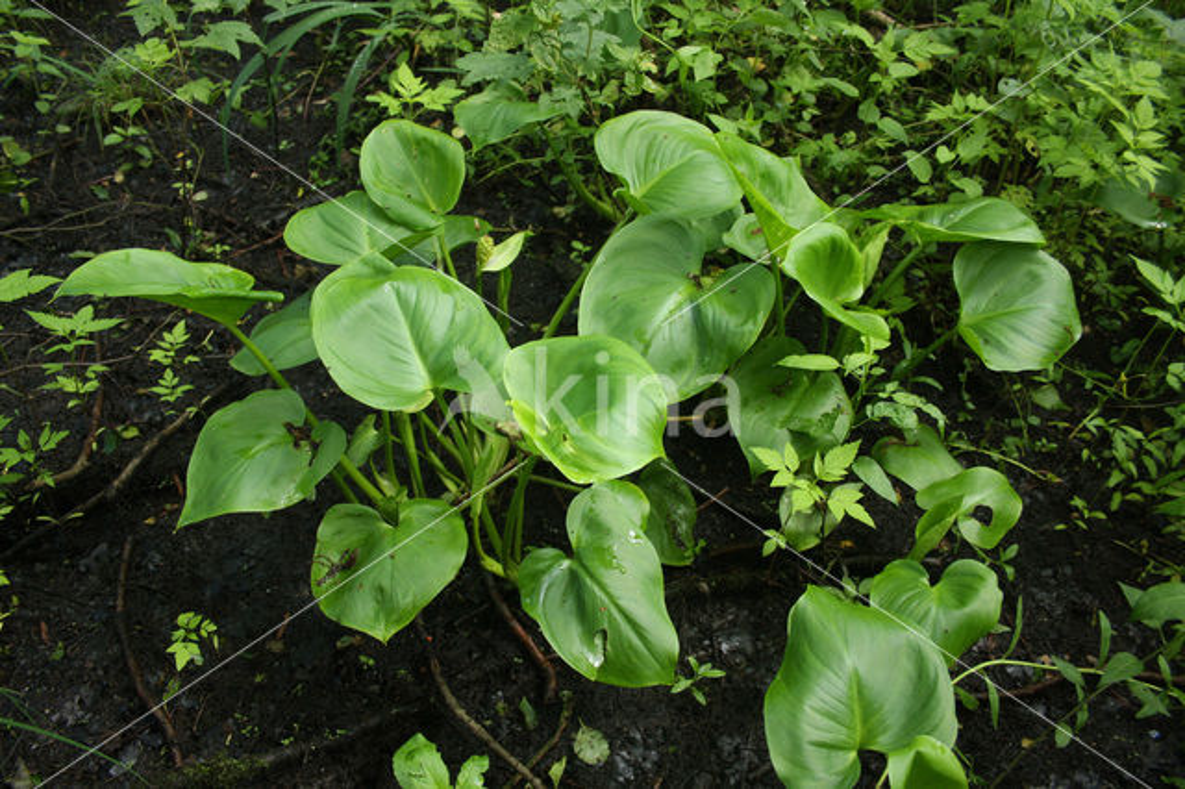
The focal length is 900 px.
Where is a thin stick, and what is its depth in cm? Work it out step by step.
Pixel: (134, 662)
Edge pixels: (124, 539), (174, 765)
Size in pixels = √((174 - 124)² + (765 - 539)²) = 231 px
Actual size ≈ 18.3 cm
Depth = focal length × actual size / size in pixels = 900 × 18.3 / 231 = 71.3 cm
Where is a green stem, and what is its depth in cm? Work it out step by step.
Pixel: (310, 419)
Edge pixels: (232, 325), (376, 504)
Size in pixels = √((376 - 232)² + (504 - 325)²) = 230 px
Actual size ≈ 18.1 cm
Depth = focal length × actual size / size in pixels = 900 × 18.1 / 230 = 70.8 cm
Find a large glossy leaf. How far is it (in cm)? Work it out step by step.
Pixel: (169, 282)
Edge pixels: (71, 273), (282, 297)
Size in pixels = √((282 - 71)² + (297 - 273)²) = 212 px
Actual size ≈ 13.9 cm
Depth = focal length × actual size / size in pixels = 900 × 13.9 / 212 = 59.0 cm
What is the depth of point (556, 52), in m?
0.862
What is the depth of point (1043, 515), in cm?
82.2
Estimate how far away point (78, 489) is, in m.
0.796
